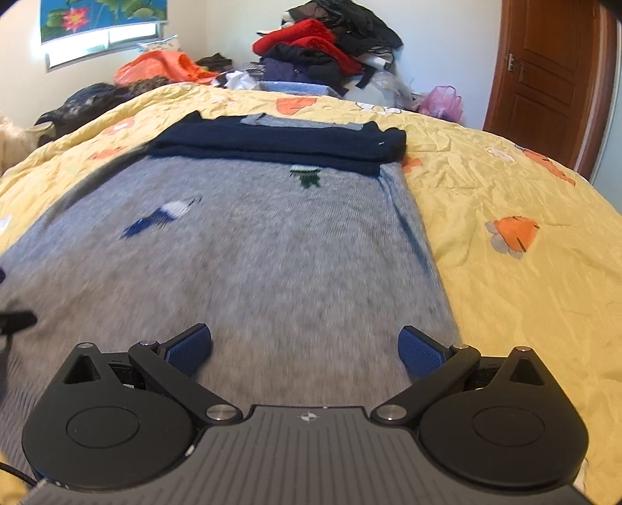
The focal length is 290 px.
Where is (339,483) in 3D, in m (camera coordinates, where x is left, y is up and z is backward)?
(-0.005, -0.038, -0.038)

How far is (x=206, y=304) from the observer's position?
0.159m

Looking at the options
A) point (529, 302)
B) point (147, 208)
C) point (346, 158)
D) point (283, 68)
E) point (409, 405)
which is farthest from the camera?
point (283, 68)

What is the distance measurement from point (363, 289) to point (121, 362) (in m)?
0.137

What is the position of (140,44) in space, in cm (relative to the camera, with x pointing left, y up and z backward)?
(128.4, 166.1, -147.5)

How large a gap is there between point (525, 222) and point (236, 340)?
302mm

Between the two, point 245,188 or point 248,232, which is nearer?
point 248,232

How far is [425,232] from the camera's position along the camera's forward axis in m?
0.207

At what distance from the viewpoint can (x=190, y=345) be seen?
0.344ft

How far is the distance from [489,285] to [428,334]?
77 mm

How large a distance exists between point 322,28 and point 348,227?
5.784ft

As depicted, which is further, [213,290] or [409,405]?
[213,290]

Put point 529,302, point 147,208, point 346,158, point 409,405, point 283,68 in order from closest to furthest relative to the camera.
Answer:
point 409,405 → point 529,302 → point 147,208 → point 346,158 → point 283,68

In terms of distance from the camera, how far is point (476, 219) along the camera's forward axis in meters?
0.246

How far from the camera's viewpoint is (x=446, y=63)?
164.2cm

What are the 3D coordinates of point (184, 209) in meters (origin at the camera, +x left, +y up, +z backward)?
(0.109, 0.044, -0.238)

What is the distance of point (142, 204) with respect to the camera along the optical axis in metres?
0.248

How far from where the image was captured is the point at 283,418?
0.056 metres

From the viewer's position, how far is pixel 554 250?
21.5 cm

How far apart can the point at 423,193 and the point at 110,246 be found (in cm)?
30.0

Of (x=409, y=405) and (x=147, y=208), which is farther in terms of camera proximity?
(x=147, y=208)

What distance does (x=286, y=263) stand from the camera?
19.0 cm

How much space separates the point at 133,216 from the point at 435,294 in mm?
258
